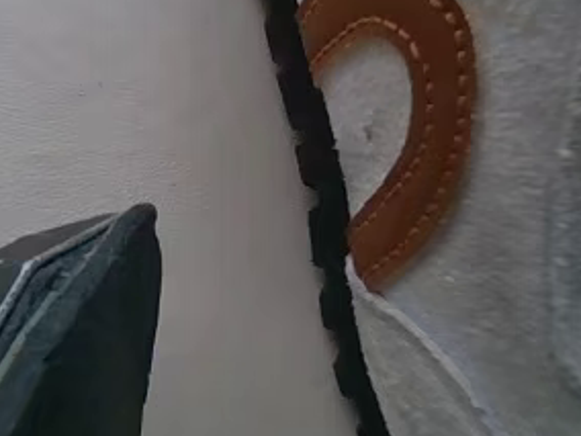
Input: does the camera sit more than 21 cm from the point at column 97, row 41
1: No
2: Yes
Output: 1
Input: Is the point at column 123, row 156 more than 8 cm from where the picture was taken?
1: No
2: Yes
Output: 2
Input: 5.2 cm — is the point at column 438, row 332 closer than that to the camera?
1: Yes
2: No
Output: 2
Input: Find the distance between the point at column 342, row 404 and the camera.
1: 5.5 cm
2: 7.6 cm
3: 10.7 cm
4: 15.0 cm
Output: 4
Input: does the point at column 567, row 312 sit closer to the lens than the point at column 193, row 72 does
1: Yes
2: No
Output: 1
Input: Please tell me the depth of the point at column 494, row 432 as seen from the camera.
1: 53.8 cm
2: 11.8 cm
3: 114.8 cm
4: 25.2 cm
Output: 2
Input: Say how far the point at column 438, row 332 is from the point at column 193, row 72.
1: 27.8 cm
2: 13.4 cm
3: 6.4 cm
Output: 3
